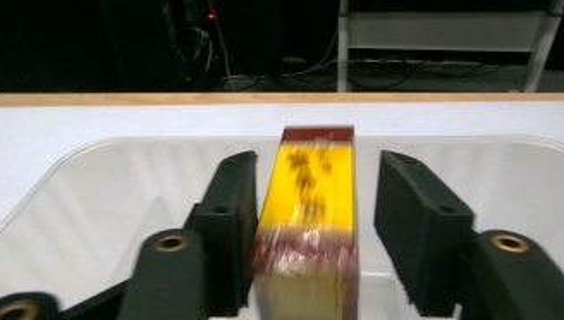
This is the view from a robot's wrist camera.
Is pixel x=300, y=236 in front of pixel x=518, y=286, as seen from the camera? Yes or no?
No
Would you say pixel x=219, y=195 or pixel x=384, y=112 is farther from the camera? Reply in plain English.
Looks like pixel x=384, y=112.
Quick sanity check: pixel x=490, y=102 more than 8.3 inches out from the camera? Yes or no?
Yes
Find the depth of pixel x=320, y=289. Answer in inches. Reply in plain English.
The camera is 3.5 inches from pixel x=320, y=289.
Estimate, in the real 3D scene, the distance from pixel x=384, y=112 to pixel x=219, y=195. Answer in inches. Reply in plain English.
About 12.0 inches, straight-line.
